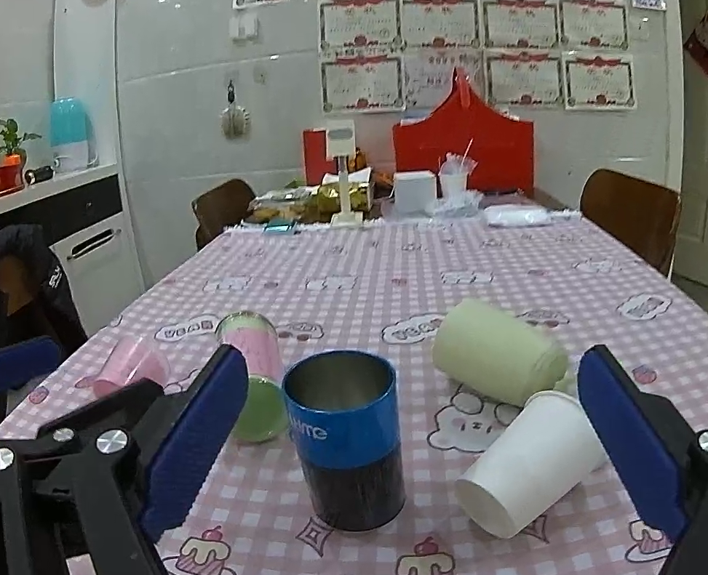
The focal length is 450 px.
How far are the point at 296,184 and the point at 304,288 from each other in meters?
0.89

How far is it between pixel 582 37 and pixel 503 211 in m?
0.84

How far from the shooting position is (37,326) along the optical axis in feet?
3.19

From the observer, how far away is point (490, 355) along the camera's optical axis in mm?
360

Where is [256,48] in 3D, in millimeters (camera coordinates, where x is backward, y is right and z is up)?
(-1337, -350, 787)

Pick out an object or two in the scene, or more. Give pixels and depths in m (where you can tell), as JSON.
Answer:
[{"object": "pale green cup", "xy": [498, 361], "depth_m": 0.355}, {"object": "pink can", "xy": [254, 379]}, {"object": "white cup", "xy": [530, 470], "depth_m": 0.237}, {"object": "pink cup", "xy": [130, 365], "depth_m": 0.392}]

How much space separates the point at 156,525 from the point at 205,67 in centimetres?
160.7

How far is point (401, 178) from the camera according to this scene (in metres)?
1.07

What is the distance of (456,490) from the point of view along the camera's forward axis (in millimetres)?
265

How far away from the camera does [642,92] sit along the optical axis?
1.22m

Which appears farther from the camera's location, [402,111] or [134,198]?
[134,198]

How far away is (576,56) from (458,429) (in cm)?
138.8

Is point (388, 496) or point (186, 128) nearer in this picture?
point (388, 496)

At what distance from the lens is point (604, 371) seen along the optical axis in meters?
0.10

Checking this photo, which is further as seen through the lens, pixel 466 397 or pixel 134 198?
pixel 134 198

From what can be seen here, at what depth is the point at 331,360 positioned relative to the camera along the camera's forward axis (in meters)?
0.28

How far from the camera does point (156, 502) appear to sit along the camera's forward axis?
7.5 centimetres

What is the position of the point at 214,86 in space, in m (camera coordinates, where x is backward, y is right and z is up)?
(-1.403, -0.506, 0.679)
